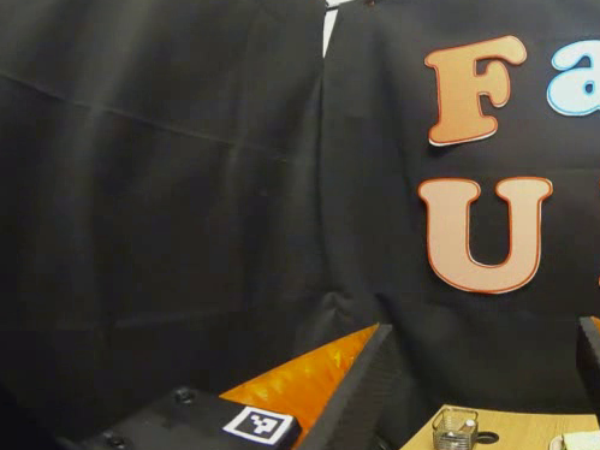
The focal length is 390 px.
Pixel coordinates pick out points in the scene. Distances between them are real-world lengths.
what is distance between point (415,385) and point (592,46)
Approx. 115.2cm.
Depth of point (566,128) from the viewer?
Approx. 68.0cm.
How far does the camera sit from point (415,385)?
Approx. 98.7cm.
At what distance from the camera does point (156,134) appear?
Approx. 67.7cm.
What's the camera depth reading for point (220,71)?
Approx. 80.3cm.
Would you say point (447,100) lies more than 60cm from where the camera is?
Yep.
